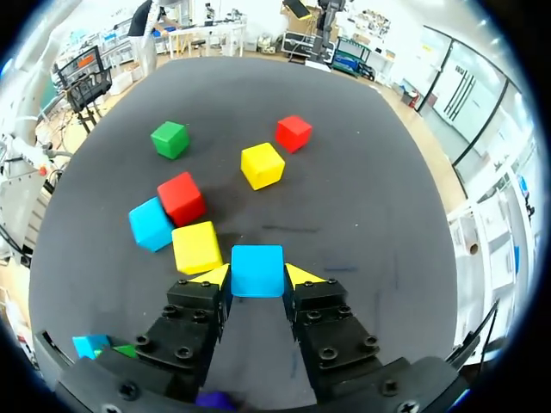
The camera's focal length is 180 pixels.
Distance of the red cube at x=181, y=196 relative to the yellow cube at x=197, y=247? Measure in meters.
0.045m.
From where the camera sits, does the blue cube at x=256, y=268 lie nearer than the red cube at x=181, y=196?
Yes.
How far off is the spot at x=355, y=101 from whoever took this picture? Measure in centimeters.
33.0cm.
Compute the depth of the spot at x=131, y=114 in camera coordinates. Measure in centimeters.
23.4cm.
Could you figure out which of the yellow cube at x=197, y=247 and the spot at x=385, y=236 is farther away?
The spot at x=385, y=236.
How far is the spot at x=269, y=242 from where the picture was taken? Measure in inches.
6.2in.
